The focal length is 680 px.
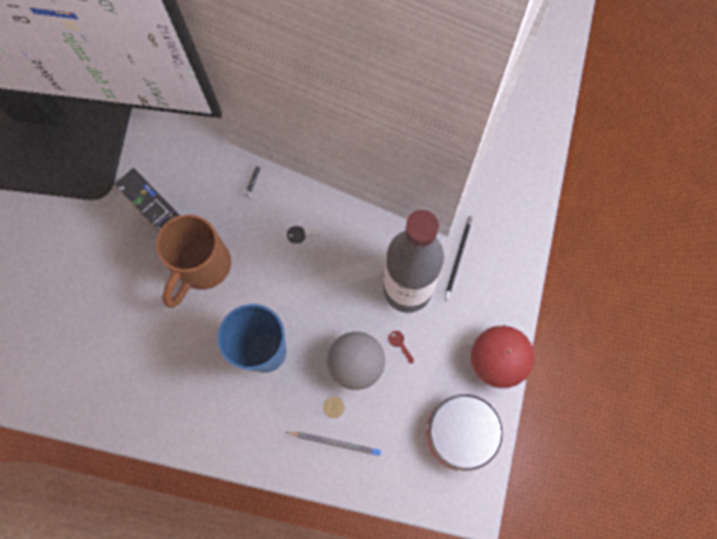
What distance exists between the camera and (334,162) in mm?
791

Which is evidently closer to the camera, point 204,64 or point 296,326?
point 204,64

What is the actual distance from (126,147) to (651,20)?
1.566 meters

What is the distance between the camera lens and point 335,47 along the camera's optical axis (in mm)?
566

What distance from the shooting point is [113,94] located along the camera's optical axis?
0.762 metres

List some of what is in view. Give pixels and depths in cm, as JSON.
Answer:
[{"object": "monitor", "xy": [49, 41], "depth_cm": 67.8}, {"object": "pen", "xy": [335, 443], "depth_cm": 77.4}, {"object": "box", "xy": [145, 200], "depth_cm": 77.8}, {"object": "bottle", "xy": [414, 263], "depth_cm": 66.2}]

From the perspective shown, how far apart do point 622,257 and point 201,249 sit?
1183mm

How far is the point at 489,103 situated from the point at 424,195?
0.231m

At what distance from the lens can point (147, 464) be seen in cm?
154.3

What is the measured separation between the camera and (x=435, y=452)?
2.444 feet

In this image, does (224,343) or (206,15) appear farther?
(224,343)

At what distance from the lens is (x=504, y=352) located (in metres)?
0.739

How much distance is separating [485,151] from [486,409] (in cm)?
33.8

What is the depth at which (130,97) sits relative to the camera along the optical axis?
76.4cm

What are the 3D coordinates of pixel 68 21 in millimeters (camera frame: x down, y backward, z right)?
(-226, -641, -264)

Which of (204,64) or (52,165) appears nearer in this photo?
(204,64)

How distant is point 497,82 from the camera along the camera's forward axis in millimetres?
509

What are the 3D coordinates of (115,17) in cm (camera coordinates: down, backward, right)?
(-22.5, -62.4, -21.6)
